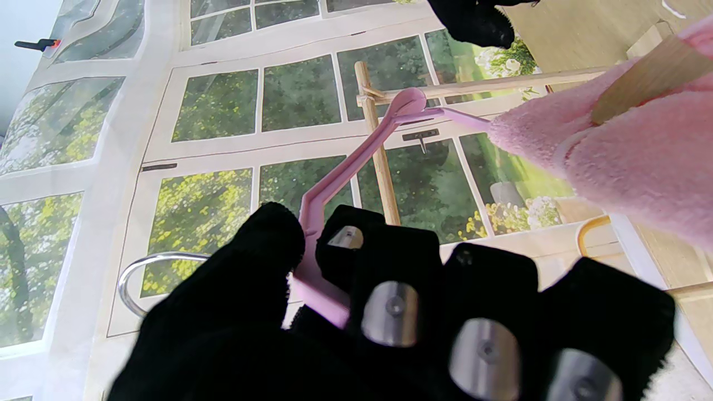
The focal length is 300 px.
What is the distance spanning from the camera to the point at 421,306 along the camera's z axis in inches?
2.66

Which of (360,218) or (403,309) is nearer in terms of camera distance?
(403,309)

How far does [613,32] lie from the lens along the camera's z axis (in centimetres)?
38.4

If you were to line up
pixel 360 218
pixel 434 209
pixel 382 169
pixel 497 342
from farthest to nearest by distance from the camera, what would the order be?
pixel 434 209 → pixel 382 169 → pixel 360 218 → pixel 497 342

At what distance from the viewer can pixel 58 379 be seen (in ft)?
1.36

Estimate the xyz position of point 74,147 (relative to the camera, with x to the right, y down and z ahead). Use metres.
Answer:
(-0.574, -0.108, 0.594)

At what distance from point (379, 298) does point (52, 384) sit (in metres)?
0.60

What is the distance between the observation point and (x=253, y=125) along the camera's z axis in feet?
2.08

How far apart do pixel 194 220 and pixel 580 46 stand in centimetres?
67.4

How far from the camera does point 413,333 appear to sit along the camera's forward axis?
64 millimetres

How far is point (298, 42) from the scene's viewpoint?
737mm

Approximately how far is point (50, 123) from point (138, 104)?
0.582 feet

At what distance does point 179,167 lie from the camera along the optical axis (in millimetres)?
577

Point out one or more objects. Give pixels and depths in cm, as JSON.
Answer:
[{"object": "metal hook", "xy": [124, 280], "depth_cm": 47.8}]

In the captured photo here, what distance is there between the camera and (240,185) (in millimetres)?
565

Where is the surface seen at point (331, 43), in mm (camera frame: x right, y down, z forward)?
(-80, -381, 730)

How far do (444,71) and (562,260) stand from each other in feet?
1.49
